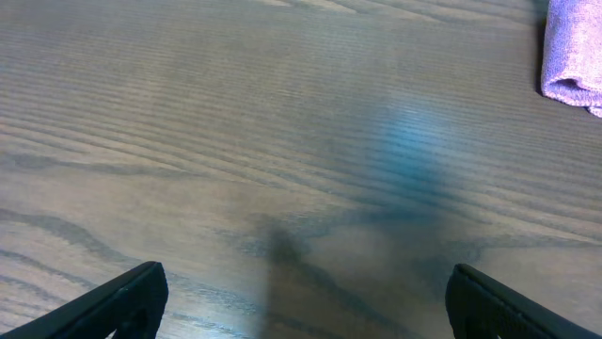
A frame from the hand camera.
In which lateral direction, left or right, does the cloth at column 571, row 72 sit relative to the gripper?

right

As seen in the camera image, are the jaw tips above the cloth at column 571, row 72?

no

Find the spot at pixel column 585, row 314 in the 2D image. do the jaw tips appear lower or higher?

higher

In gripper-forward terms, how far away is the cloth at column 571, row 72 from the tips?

about 14.9 cm

